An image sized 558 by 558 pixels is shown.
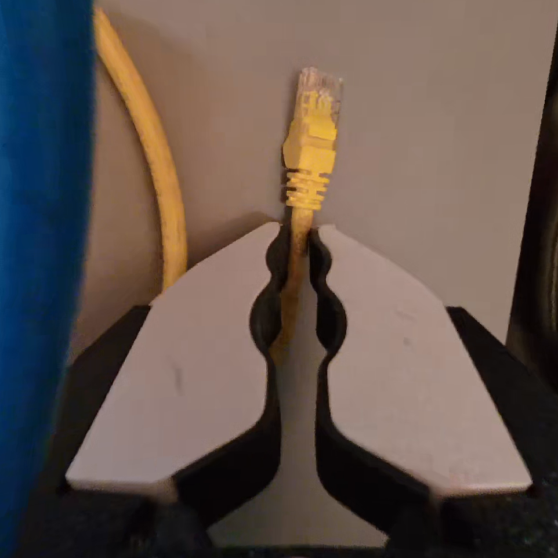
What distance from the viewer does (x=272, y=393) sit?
0.252 feet

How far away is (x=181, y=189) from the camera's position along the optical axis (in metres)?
0.129

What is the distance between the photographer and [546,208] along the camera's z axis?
10.18 inches

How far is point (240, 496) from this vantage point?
74 mm

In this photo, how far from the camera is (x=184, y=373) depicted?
8.1 cm

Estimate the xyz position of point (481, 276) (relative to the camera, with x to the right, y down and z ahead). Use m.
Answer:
(0.099, -0.001, 0.220)

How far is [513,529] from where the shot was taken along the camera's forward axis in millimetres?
57

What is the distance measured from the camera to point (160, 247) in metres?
0.127

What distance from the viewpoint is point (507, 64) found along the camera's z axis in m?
0.207

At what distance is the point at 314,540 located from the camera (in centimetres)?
17.9
